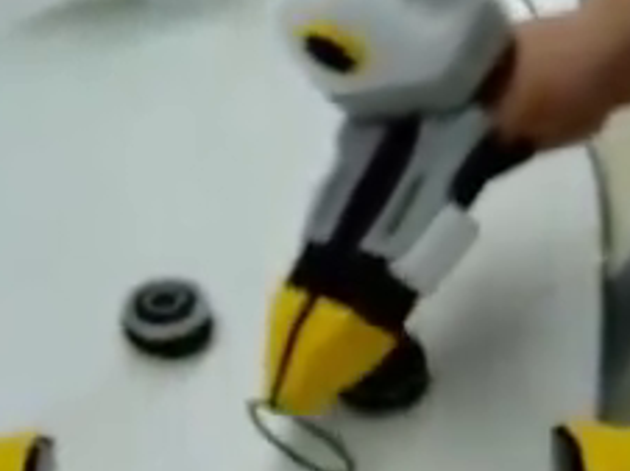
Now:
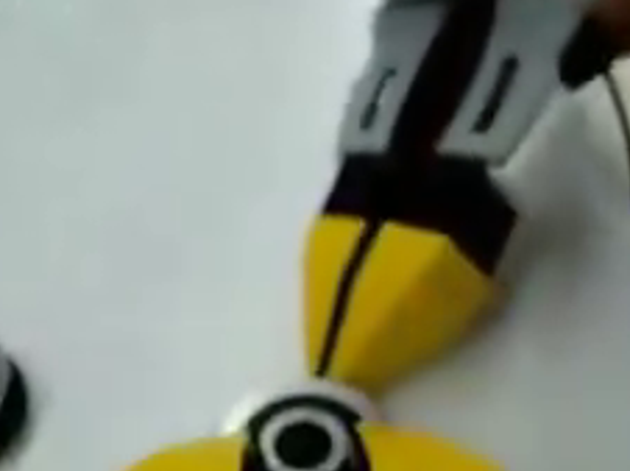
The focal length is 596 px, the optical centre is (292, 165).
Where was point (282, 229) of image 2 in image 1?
hidden
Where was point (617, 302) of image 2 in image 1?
[571, 316]
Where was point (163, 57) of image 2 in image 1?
[292, 121]
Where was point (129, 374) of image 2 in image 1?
hidden
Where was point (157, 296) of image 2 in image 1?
hidden
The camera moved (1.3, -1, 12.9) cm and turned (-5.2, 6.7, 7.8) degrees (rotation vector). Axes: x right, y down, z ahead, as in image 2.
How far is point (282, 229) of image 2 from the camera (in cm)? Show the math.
Match in image 1: hidden, so can't triangulate
Depth by eye ≈ 21.1 cm
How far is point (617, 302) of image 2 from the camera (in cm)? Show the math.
Match in image 1: (571, 316)
Lens distortion: too large to triangulate
Depth by eye ≈ 16.9 cm
